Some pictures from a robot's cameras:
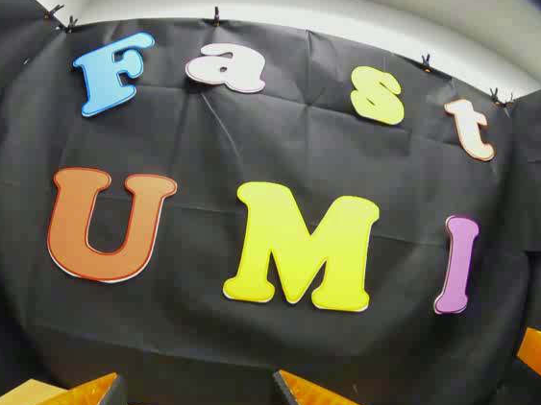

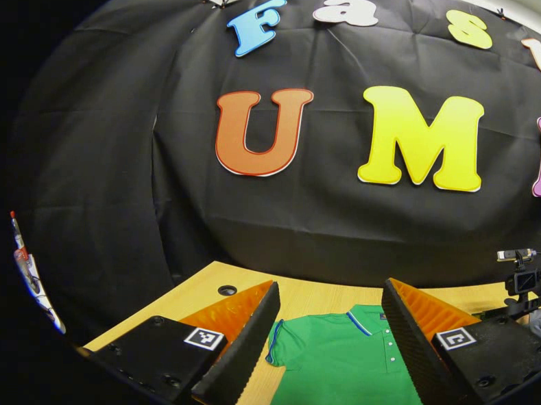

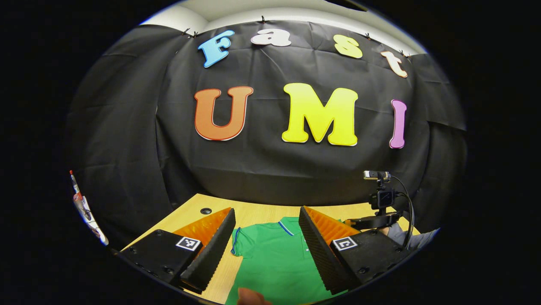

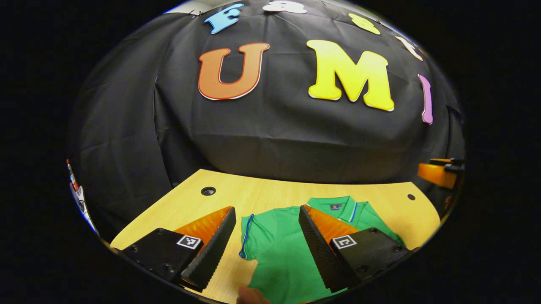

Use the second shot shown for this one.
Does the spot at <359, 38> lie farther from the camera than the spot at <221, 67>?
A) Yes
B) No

B

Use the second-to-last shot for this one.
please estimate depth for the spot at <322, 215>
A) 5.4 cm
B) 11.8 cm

B

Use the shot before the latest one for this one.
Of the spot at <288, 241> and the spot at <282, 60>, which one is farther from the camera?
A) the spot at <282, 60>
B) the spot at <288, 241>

A

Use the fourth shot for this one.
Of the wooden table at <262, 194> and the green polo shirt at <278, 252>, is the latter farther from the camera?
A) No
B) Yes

A

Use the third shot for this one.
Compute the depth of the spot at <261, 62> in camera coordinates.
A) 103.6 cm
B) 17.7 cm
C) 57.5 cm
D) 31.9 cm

C

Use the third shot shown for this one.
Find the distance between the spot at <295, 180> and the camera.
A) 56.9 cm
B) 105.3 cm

A

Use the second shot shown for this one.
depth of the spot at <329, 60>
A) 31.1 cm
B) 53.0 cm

B

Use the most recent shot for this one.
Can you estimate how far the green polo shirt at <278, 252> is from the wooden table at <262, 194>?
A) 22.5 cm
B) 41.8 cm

A

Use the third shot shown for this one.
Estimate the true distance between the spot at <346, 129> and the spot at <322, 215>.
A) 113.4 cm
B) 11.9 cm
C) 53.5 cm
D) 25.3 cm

C

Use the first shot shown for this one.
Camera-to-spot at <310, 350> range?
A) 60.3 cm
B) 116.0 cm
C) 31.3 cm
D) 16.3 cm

A

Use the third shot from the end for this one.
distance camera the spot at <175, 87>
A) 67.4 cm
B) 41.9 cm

A

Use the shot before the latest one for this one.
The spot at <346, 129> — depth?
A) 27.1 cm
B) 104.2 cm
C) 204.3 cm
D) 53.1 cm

D

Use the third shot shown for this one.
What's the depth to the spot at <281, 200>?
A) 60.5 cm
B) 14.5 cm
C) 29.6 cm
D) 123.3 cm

A

